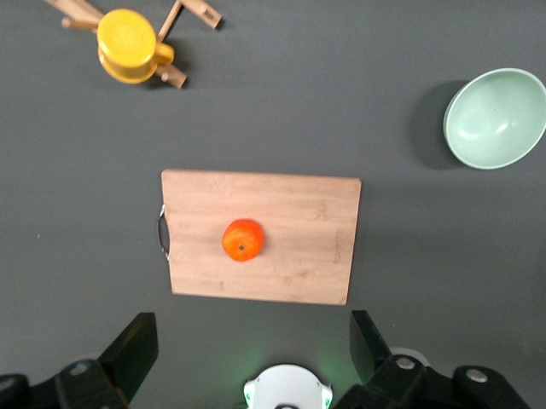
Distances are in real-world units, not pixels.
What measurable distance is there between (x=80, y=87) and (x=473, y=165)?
61.9 centimetres

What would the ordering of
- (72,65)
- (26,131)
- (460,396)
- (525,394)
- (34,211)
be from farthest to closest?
(525,394) > (34,211) > (26,131) > (72,65) > (460,396)

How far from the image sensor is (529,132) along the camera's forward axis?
0.466m

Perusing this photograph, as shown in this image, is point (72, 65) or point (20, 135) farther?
point (20, 135)

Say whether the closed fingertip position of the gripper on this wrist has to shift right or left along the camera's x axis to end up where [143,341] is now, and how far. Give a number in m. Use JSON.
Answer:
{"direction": "left", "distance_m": 0.045}

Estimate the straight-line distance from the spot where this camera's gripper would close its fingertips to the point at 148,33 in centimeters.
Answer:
40.4

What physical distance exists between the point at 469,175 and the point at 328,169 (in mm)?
229

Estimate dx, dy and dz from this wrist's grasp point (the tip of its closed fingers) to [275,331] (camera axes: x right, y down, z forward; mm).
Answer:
(11, 185, 494)

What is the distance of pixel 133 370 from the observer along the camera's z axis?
4.99 inches

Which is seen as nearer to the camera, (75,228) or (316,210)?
(316,210)

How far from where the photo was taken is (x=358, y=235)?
1.902ft

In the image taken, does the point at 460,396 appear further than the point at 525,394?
No

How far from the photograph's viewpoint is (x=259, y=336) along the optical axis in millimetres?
664

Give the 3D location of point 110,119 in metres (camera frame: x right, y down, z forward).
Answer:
(-0.273, -0.146, 0.543)

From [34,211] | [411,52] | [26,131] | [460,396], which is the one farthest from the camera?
[34,211]

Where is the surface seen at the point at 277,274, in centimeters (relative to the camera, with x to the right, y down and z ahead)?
(0.4, 12.2, 60.5)

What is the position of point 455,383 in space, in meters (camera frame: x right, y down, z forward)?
(0.054, 0.053, 0.098)

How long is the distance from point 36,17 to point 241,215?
1.429 feet

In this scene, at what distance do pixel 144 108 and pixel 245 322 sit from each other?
43.5 cm

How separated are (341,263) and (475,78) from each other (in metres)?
0.346

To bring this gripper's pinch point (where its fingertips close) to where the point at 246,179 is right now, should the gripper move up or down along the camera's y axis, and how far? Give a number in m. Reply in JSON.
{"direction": "up", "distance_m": 0.110}

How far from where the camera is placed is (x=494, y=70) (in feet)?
1.582

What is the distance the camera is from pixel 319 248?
0.581 meters

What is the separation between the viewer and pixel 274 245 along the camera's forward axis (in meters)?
0.585

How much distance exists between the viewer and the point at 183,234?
590 millimetres

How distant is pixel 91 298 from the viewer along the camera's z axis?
662mm

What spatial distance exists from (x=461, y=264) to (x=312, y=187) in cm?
30.6
